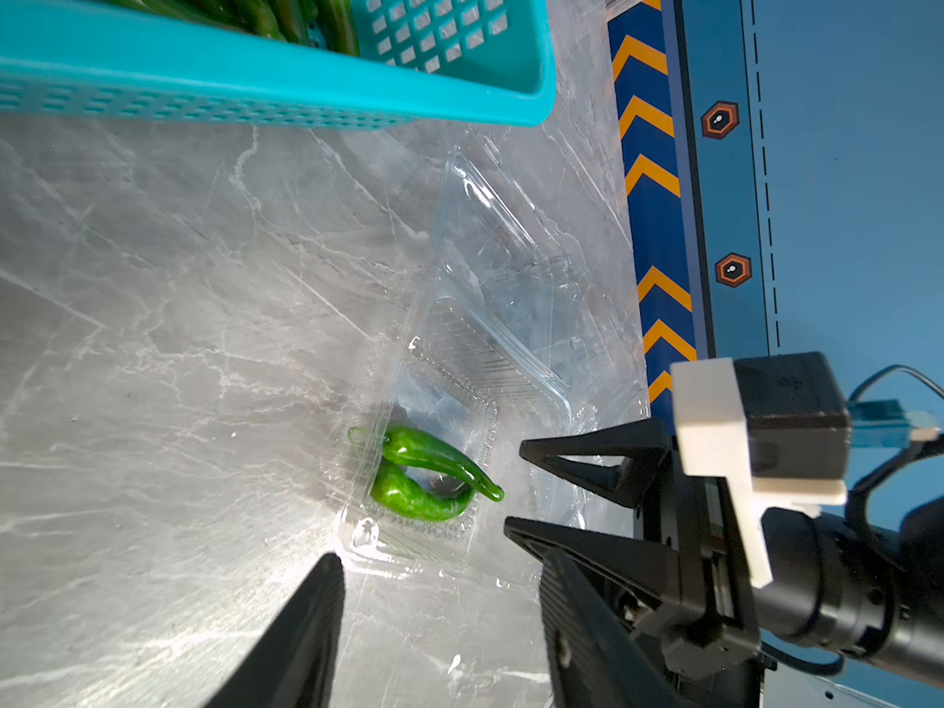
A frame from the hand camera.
<question>how far ahead of the gripper tips is the open box at pixel column 505, row 344 along its axis</question>
<answer>24.3 centimeters or so.</answer>
<question>Relative to the gripper, how far over to the left or right is the open box at pixel column 505, row 344?</question>
<answer>5.1 centimeters right.</answer>
